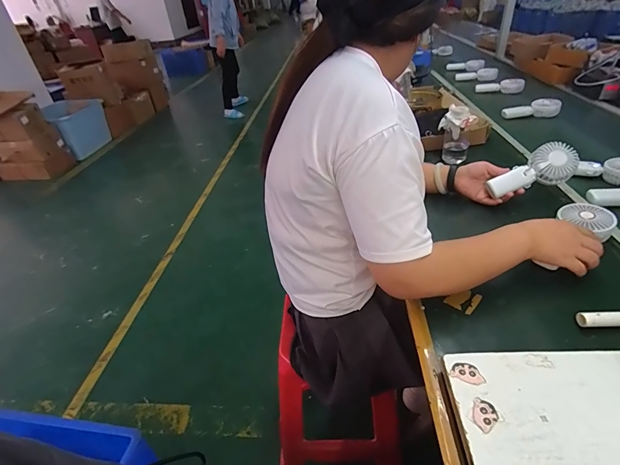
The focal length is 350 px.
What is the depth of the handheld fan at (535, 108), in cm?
124.9
